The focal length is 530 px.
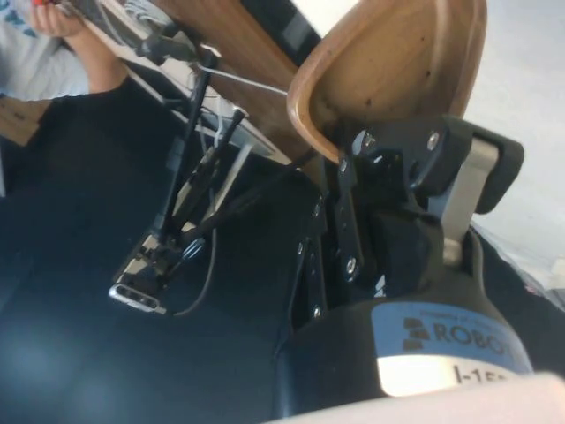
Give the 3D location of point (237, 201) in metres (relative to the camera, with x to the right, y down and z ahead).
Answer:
(-0.093, -0.038, 1.049)

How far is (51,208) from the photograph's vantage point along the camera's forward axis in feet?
7.78

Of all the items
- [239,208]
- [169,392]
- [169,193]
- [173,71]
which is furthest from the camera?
[169,392]

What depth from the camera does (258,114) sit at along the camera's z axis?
1112 mm

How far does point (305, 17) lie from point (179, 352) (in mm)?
1386

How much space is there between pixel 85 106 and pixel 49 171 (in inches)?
13.70

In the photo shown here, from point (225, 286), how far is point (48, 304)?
925 millimetres

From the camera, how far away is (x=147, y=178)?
2.15m

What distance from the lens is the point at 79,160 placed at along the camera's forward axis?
2.41 meters

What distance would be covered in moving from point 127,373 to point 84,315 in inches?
13.53

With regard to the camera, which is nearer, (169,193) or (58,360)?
(169,193)

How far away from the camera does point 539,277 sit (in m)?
0.85

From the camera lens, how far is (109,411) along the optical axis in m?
1.77

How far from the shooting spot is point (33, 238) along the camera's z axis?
2.35 meters

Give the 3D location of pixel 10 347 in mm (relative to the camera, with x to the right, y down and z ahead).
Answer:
(-1078, 495, 2123)

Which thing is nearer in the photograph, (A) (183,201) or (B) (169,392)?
(A) (183,201)

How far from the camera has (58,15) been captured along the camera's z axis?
1.23 metres

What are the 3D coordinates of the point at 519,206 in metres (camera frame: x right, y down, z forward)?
(0.282, -0.018, 0.652)

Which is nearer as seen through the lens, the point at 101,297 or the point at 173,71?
the point at 173,71

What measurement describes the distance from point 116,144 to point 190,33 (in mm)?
1564

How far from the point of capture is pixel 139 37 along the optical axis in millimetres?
1051

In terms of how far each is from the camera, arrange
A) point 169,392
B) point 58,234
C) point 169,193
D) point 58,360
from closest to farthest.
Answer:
point 169,193 < point 169,392 < point 58,360 < point 58,234

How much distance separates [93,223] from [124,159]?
0.966ft
